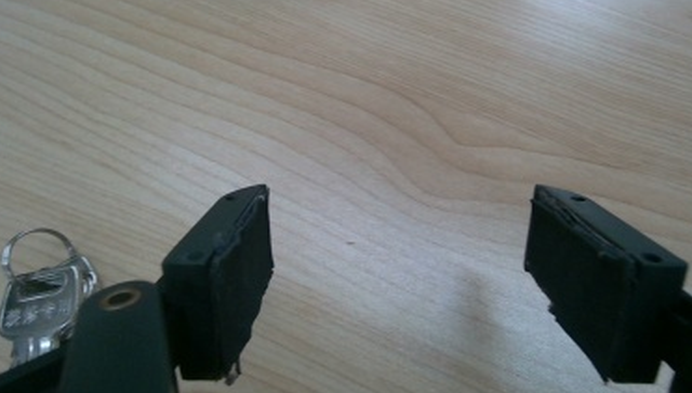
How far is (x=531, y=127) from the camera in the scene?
0.506 feet

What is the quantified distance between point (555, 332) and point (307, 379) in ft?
0.255

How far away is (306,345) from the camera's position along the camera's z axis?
128mm

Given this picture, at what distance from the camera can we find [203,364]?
0.235 ft

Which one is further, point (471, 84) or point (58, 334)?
point (471, 84)

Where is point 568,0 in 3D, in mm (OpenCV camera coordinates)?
(104, -91, 181)

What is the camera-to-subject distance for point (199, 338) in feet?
0.231

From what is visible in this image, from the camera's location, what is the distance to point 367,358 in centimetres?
12.5

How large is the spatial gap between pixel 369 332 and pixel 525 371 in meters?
0.048

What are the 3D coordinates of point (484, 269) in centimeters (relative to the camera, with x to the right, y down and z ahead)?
(4.6, 2.4, 13.3)

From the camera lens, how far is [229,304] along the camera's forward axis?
0.074m

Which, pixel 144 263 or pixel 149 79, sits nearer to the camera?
pixel 144 263

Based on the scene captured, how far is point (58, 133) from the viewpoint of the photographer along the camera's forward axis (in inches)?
6.66

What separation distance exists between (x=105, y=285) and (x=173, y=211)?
0.033 meters

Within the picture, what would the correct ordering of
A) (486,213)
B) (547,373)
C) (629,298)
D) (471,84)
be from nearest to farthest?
(629,298) → (547,373) → (486,213) → (471,84)

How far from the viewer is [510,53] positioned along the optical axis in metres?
0.170

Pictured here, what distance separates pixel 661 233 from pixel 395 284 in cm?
9.3

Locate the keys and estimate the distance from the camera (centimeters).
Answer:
(38,295), 12.9 centimeters
